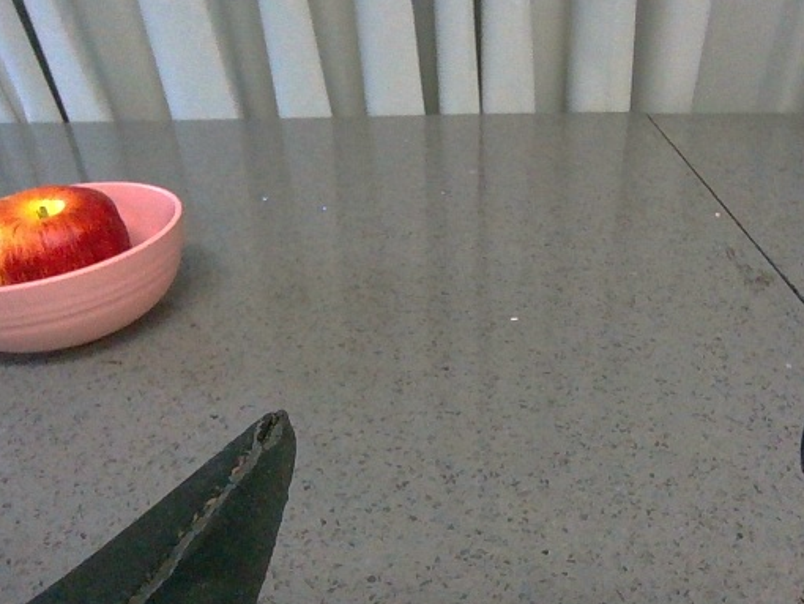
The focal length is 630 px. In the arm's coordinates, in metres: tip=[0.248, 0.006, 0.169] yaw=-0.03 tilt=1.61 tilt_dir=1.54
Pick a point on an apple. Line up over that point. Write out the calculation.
Apple: at (41, 232)
Spot straight below the gripper: below the image
Gap right in the image: about -0.226 m
Gap up in the image: about 0.205 m
Image right, in the arm's axes = (cos(yaw), sin(yaw)) = (cos(-0.03), sin(-0.03)) = (1.000, -0.030)
Image up, in the arm's axes = (-sin(yaw), cos(yaw)) = (0.030, 1.000)
Move = gap right * image right + gap up * image up = -0.226 * (1.000, -0.030) + 0.205 * (0.030, 1.000) = (-0.220, 0.212) m
Target = tip + move = (0.248, 0.006) + (-0.220, 0.212) = (0.028, 0.218) m
Distance to move = sqrt((-0.220)^2 + 0.212^2) = 0.306 m
Lined up already (within 0.02 m)? 0.306 >= 0.02, so no
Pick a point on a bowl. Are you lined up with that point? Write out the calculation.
Bowl: at (62, 311)
Spot straight below the gripper: below the image
Gap right in the image: about -0.203 m
Gap up in the image: about 0.170 m
Image right, in the arm's axes = (cos(yaw), sin(yaw)) = (cos(-0.03), sin(-0.03)) = (1.000, -0.030)
Image up, in the arm's axes = (-sin(yaw), cos(yaw)) = (0.030, 1.000)
Move = gap right * image right + gap up * image up = -0.203 * (1.000, -0.030) + 0.170 * (0.030, 1.000) = (-0.198, 0.176) m
Target = tip + move = (0.248, 0.006) + (-0.198, 0.176) = (0.050, 0.182) m
Distance to move = sqrt((-0.198)^2 + 0.176^2) = 0.265 m
Lined up (within 0.02 m)? 0.265 >= 0.02, so no
